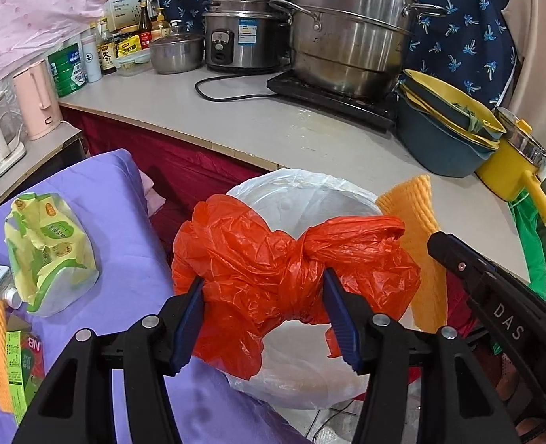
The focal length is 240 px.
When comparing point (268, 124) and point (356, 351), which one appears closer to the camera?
point (356, 351)

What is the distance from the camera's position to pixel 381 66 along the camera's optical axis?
1.205 ft

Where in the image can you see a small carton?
[24,364]

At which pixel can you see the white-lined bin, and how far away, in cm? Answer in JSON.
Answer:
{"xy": [303, 190], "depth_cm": 30.9}

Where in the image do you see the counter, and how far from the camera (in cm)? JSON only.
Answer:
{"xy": [303, 127], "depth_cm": 41.2}

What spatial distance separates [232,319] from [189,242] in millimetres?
44

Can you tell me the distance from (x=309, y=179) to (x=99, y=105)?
57.7 cm

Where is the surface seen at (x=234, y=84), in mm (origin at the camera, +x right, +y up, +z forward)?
(-94, 344, 535)

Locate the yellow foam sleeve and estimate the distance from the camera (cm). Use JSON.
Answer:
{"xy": [418, 238], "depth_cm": 16.1}

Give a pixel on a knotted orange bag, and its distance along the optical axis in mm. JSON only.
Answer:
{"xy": [287, 265], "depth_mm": 112}

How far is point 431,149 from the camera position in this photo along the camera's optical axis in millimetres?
342

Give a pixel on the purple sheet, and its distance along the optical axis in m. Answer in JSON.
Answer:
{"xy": [113, 198], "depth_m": 0.308}

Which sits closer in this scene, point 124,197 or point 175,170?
point 124,197

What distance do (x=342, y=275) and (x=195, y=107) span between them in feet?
1.481

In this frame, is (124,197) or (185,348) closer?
(185,348)

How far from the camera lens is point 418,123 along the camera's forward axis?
34.2 centimetres

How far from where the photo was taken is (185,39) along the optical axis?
533 mm

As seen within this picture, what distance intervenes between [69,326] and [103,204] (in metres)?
0.188

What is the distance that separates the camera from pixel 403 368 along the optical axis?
5.2cm

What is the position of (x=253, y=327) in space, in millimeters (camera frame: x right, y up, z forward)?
(-9, -50, 106)

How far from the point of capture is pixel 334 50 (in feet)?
1.162

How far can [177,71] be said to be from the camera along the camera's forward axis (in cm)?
60.0

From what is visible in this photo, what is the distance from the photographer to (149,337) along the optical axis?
0.064 metres
